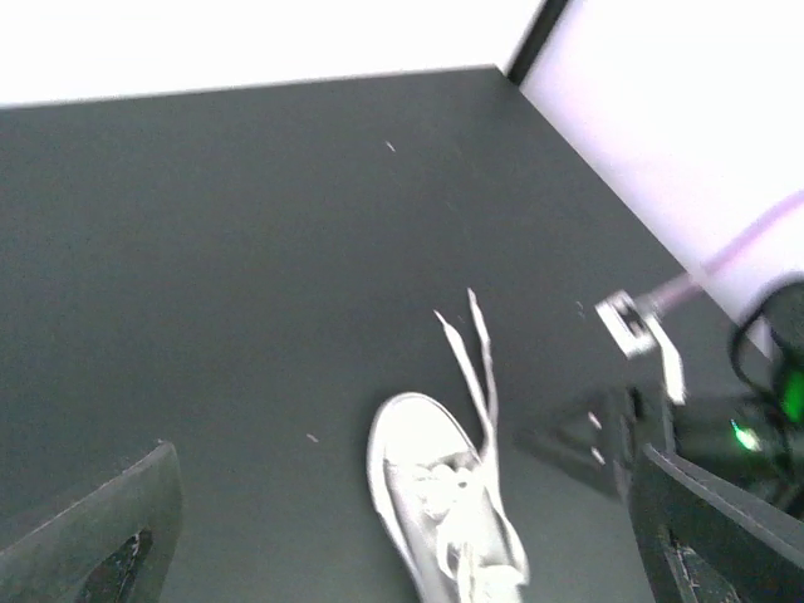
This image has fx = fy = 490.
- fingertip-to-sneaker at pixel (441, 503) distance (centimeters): 28
